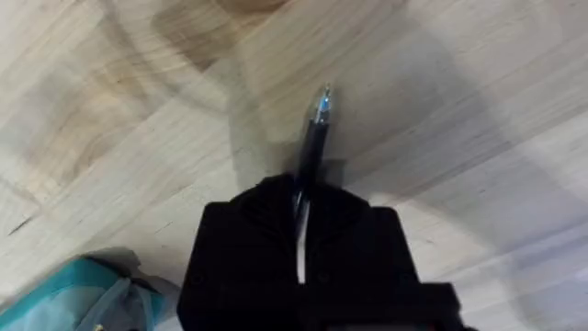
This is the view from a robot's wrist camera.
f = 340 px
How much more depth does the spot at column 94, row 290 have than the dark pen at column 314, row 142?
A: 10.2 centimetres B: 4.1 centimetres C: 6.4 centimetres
B: 4.1 centimetres
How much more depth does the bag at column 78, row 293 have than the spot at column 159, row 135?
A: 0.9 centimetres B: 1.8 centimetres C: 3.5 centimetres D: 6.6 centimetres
C: 3.5 centimetres
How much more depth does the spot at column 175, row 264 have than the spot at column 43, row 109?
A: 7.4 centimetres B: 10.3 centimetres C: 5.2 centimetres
A: 7.4 centimetres
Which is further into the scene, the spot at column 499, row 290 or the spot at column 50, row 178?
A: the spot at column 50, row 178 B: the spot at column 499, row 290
B: the spot at column 499, row 290
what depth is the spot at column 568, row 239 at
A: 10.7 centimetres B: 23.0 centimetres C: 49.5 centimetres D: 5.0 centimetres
B: 23.0 centimetres
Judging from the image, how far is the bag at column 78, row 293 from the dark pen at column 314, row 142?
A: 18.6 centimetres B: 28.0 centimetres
A: 18.6 centimetres
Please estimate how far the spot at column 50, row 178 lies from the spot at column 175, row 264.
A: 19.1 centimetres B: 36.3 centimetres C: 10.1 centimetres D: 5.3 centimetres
C: 10.1 centimetres
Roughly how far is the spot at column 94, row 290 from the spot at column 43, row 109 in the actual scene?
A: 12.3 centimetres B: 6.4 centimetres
A: 12.3 centimetres
